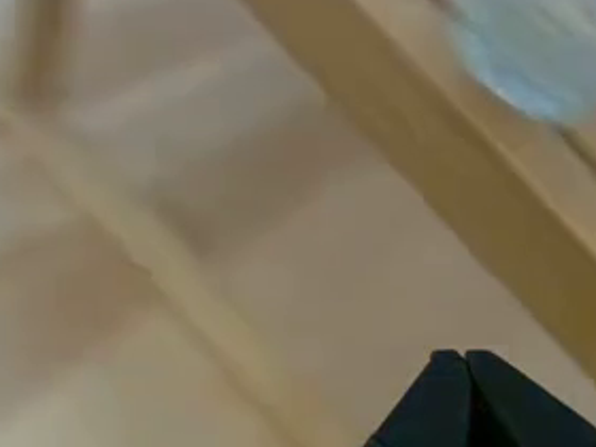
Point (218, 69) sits 373mm from the camera.
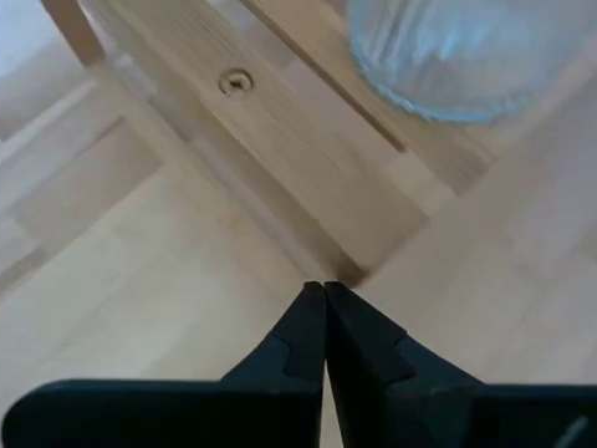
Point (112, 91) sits 292mm from the camera.
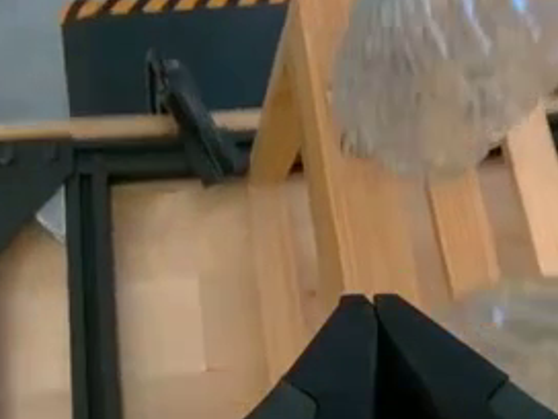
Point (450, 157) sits 176mm from the camera.
